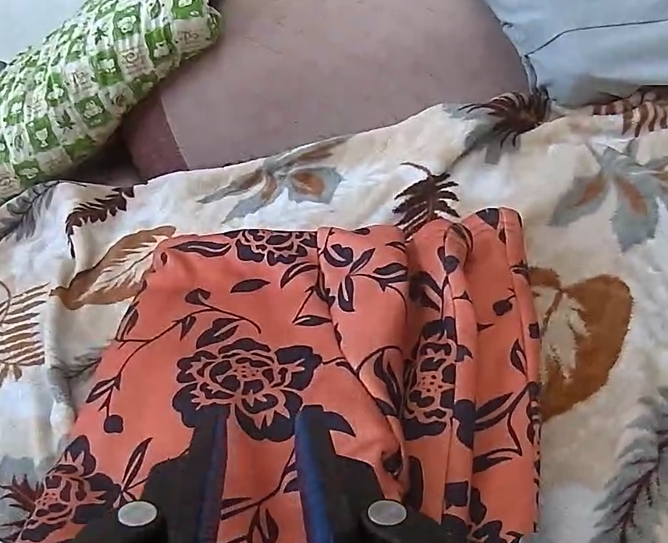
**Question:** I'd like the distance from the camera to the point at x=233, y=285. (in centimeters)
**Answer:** 30.9

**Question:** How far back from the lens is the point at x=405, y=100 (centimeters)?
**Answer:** 54.6

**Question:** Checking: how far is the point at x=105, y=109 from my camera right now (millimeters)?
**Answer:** 530

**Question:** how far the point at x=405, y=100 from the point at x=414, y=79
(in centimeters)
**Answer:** 2.8

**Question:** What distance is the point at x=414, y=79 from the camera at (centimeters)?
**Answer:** 53.5

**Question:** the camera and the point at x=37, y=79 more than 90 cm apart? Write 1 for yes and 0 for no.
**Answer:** 0

